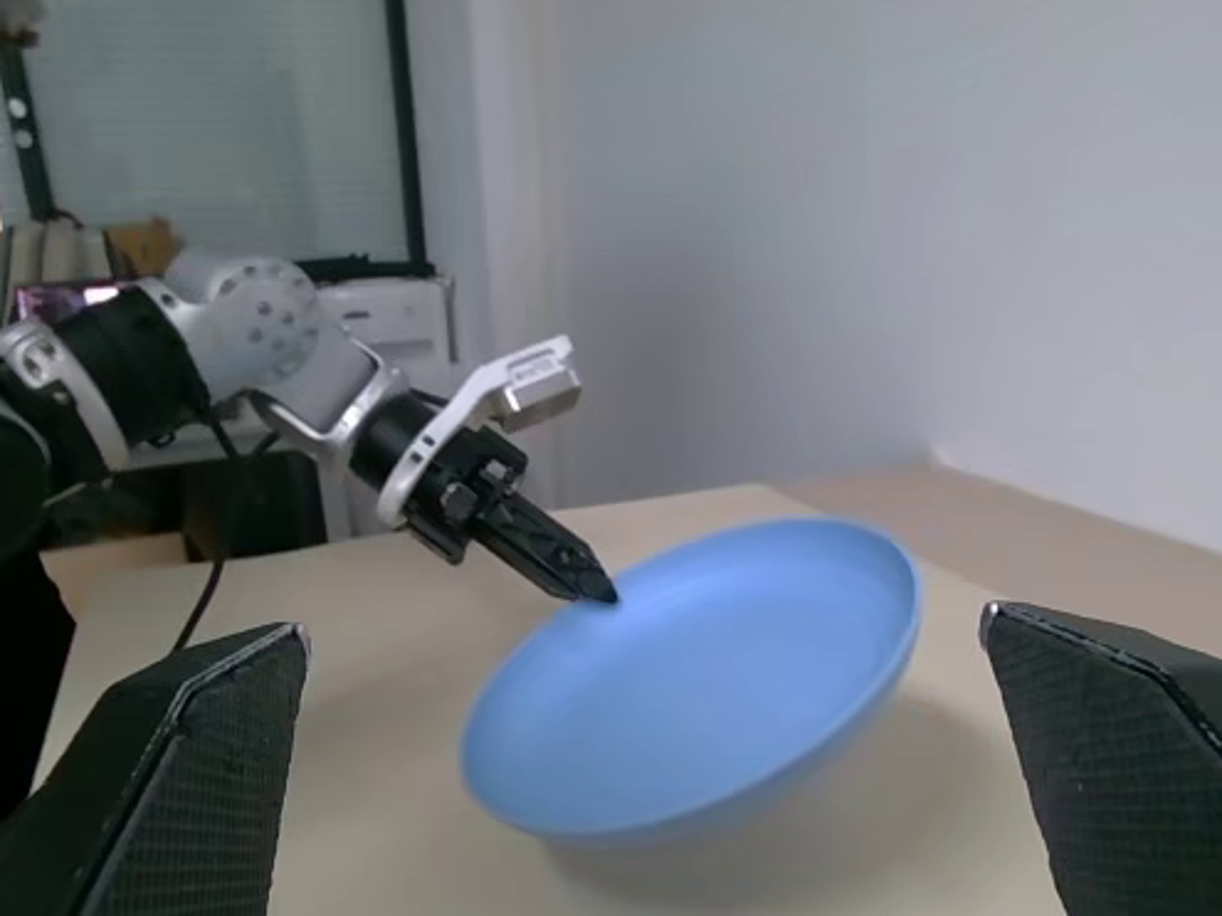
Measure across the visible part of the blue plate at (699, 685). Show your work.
True span ≈ 19.1 cm
Edges: (477, 797), (916, 577)
Span in the image = √((916 − 477)² + (797 − 577)²) = 491 px
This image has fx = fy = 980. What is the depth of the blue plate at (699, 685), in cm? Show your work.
Distance = focal length × true span ÷ span in the image = 980 × 19.1 ÷ 491 = 38.1 cm
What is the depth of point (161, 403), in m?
0.422
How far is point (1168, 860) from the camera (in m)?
0.072
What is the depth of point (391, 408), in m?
0.477
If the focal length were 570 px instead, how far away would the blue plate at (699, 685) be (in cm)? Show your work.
Distance = focal length × true span ÷ span in the image = 570 × 19.1 ÷ 491 = 22.2 cm
